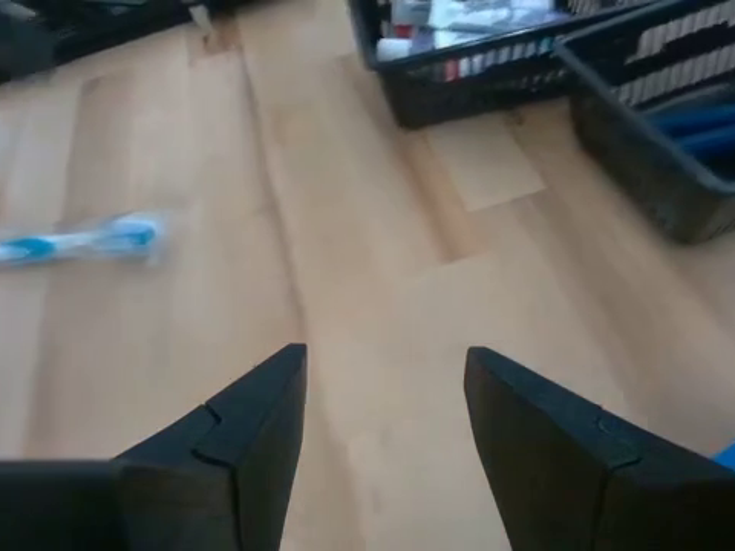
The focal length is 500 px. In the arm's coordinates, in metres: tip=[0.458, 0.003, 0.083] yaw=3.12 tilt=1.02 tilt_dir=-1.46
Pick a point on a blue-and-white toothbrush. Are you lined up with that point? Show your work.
Blue-and-white toothbrush: at (127, 236)
Spot straight below the gripper: (429, 478)
Error right in the picture ~ -0.153 m
Error up in the picture ~ 0.132 m
Picture right, in the arm's axes = (cos(yaw), sin(yaw)) = (cos(3.12), sin(3.12)) = (-1.000, 0.022)
Picture up, in the arm's axes = (-sin(yaw), cos(yaw)) = (-0.022, -1.000)
Move = error right * picture right + error up * picture up = -0.153 * (-1.000, 0.022) + 0.132 * (-0.022, -1.000) = (0.150, -0.135) m
Goal = tip + move = (0.458, 0.003) + (0.150, -0.135) = (0.608, -0.132) m
Length of the move = sqrt(0.150**2 + (-0.135)**2) = 0.202 m
Lined up (within 0.02 m)? 0.202 >= 0.02, so no
